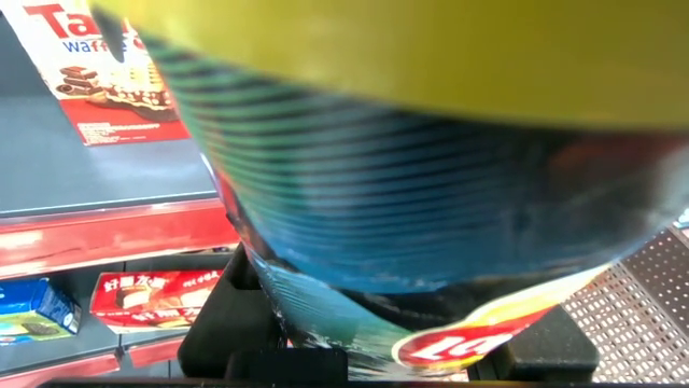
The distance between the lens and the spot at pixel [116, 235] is 26.0 cm.
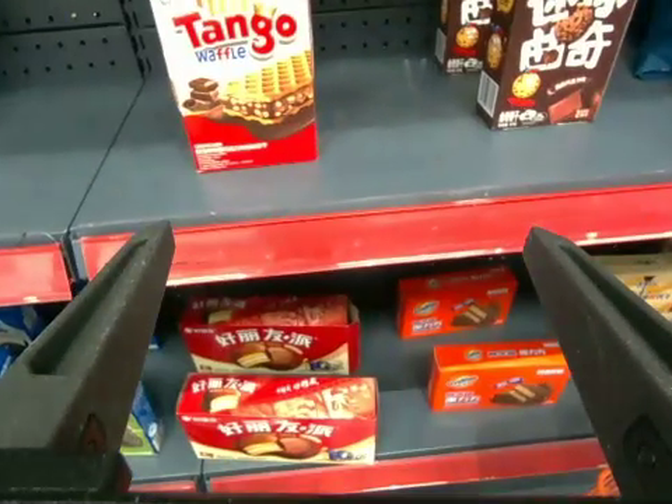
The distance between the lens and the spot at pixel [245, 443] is 56.4 cm.
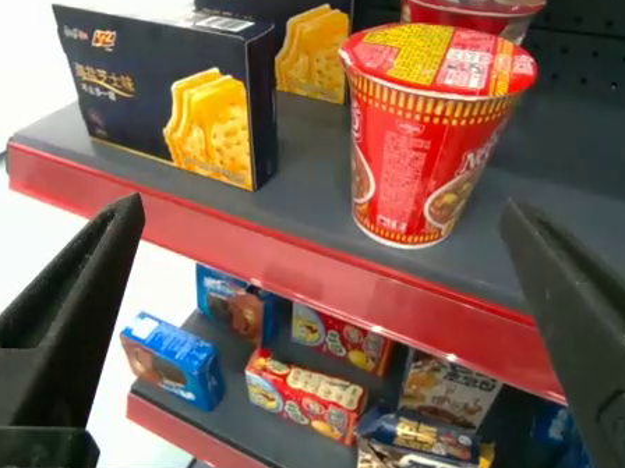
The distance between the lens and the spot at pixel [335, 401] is 54.6 cm.
